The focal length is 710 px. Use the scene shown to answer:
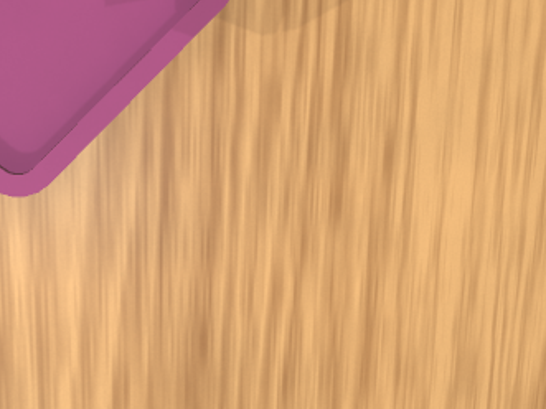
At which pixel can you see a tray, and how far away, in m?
[28,14], 0.205 m

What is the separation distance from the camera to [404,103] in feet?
0.795

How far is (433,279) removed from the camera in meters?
0.253

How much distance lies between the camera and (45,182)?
20.3cm

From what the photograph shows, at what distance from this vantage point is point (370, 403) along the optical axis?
25.1 centimetres

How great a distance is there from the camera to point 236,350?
0.770ft

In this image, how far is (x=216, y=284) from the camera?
0.231 metres
